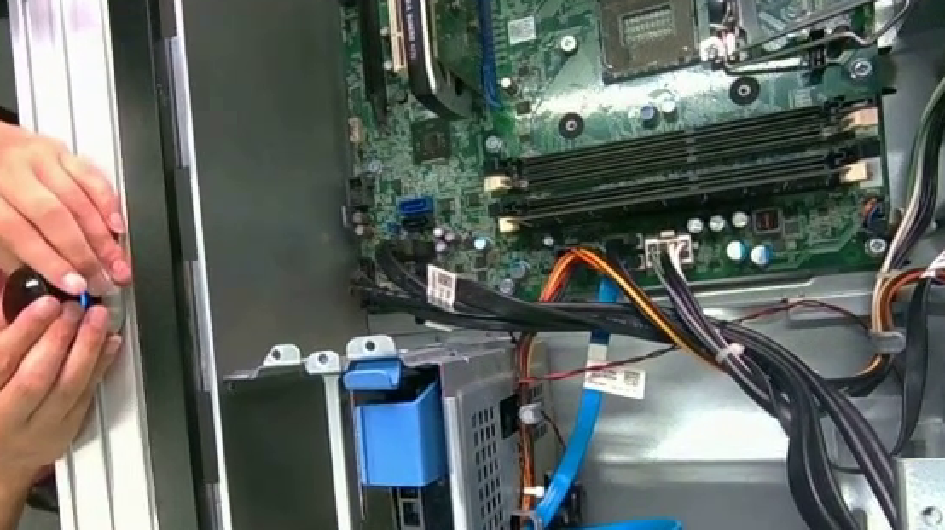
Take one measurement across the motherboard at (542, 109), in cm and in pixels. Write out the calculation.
True size ≈ 24.6 cm
Endpoints: (348, 109), (879, 109)
Size in pixels = 879 - 348 = 531 px
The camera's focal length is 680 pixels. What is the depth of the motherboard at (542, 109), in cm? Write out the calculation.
Depth = focal length · true size / size in pixels = 680 · 24.6 / 531 = 31.5 cm
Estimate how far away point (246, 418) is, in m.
0.272
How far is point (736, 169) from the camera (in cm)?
28.8
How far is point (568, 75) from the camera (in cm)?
32.3
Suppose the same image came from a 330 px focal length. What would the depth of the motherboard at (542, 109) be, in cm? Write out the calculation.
Depth = focal length · true size / size in pixels = 330 · 24.6 / 531 = 15.3 cm
